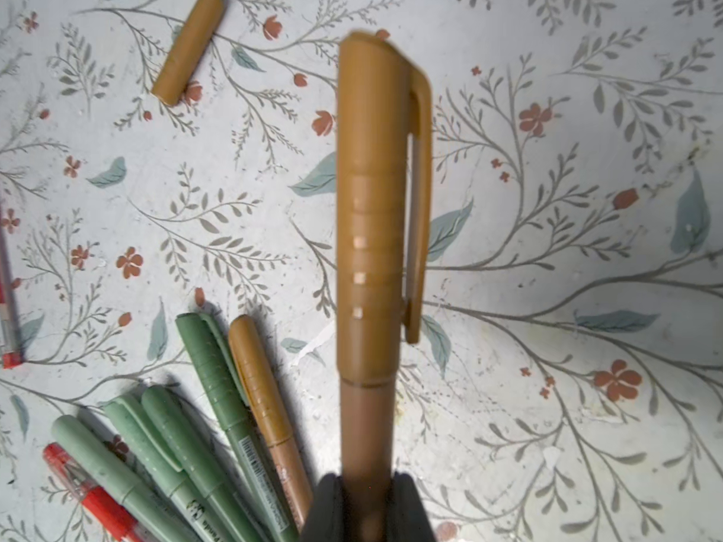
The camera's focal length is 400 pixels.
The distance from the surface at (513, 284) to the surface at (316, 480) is 13 cm.
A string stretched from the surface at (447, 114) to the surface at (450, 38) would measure 3 cm.
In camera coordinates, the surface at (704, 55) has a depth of 15 cm.
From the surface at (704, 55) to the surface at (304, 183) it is 17 cm.
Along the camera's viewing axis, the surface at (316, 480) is 19 cm out.
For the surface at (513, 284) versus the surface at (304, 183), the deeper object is the surface at (304, 183).
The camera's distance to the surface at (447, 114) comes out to 18 cm.
